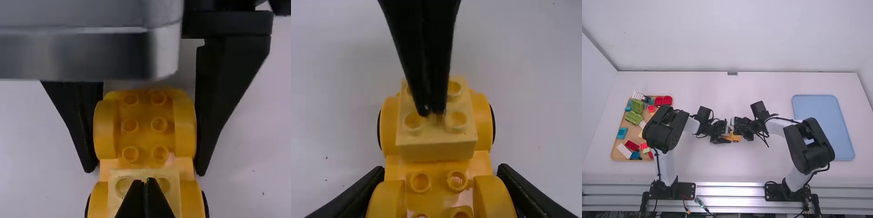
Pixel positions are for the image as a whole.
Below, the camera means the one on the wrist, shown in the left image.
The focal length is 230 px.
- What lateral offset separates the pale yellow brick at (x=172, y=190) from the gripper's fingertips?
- right by 1.3 cm
